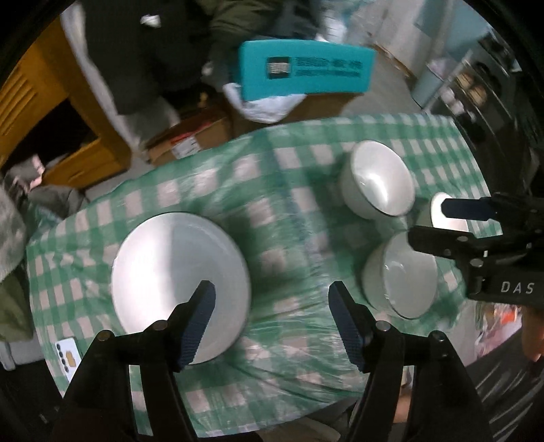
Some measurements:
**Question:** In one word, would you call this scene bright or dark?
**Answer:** Bright

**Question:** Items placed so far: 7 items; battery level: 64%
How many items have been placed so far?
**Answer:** 7 items

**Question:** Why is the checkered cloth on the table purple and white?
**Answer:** The checkered cloth is actually green and white, not purple and white.

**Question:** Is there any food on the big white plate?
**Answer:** No, it's empty.

**Question:** quick q: the broad pale disc seen at (180, 282) under 0.1m from the cam?
**Answer:** no

**Question:** For the spot at pixel (299, 119) and the spot at pixel (330, 387), how much farther from the camera is the first? (Unit: metres) Just the number.
**Answer:** 0.294

**Question:** how far away is the broad pale disc seen at (180, 282) from the spot at pixel (158, 342)
(Unit: metres) Just the number.
**Answer:** 0.180

